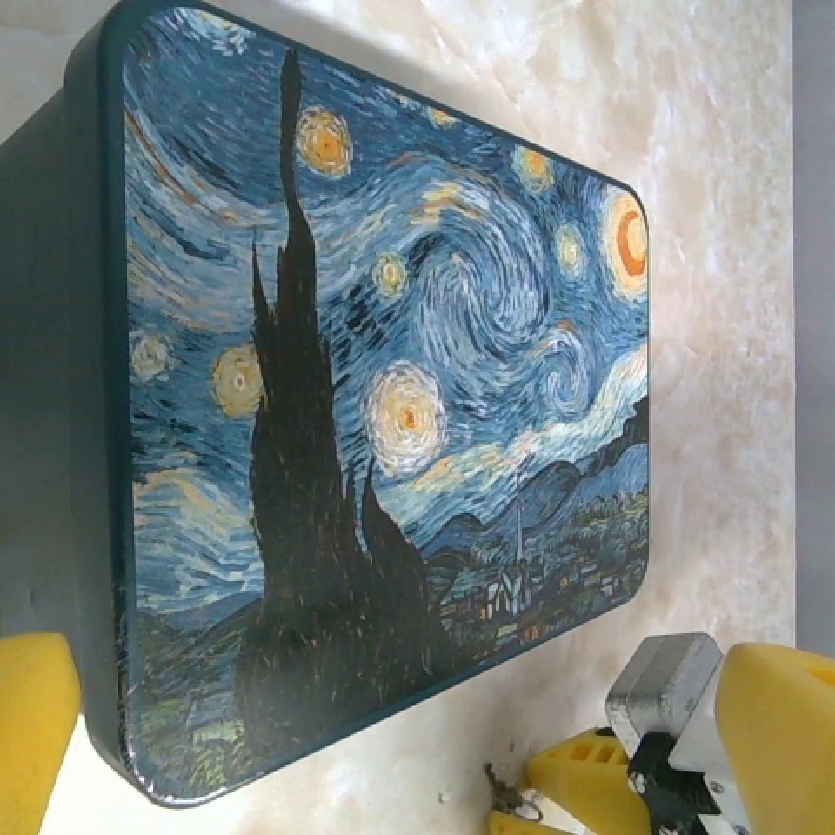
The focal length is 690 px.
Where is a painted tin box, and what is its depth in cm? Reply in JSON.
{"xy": [367, 400], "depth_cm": 13.4}
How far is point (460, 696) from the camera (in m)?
0.272
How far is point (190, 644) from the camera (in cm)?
10.9
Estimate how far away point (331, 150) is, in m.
0.126
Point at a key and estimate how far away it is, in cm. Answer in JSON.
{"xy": [505, 799], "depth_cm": 29.0}
